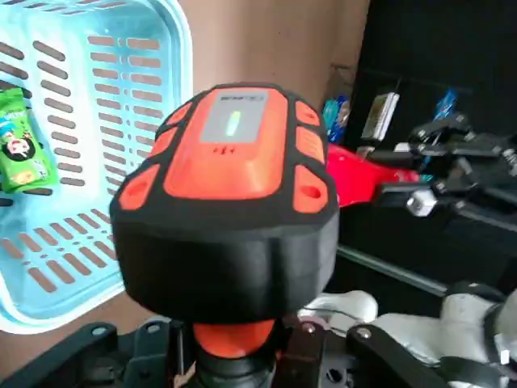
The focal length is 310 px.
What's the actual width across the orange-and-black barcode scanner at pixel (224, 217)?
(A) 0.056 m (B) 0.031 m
(A) 0.056 m
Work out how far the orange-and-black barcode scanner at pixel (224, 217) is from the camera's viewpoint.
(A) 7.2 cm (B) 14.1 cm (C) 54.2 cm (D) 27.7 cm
(A) 7.2 cm
